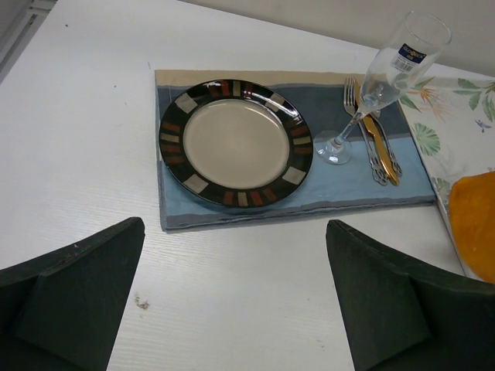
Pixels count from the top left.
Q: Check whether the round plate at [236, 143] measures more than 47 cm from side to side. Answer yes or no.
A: no
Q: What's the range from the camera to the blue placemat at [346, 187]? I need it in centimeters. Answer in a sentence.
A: The blue placemat at [346, 187] lies at roughly 44.6 cm from the camera.
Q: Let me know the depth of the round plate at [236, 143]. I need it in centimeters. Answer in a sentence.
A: The estimated depth of the round plate at [236, 143] from the camera is 44.3 cm.
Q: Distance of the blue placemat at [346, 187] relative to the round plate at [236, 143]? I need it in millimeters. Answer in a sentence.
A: A straight line from the round plate at [236, 143] to the blue placemat at [346, 187] would be 174 mm long.
